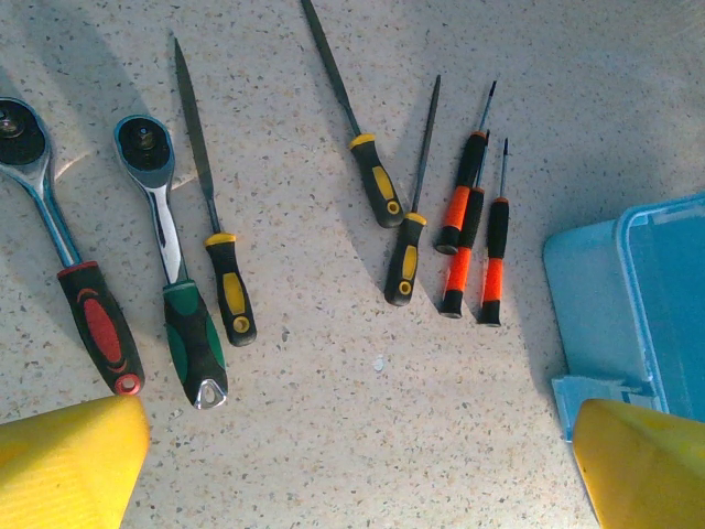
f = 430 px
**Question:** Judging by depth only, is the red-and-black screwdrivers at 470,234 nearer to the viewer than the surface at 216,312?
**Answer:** No

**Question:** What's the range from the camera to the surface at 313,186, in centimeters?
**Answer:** 26.6 cm

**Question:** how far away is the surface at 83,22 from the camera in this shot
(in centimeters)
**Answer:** 22.3 cm

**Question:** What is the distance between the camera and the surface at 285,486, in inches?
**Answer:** 9.4 in

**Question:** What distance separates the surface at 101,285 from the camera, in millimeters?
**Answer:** 202 mm

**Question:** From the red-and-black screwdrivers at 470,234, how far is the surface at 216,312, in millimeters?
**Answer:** 175 mm

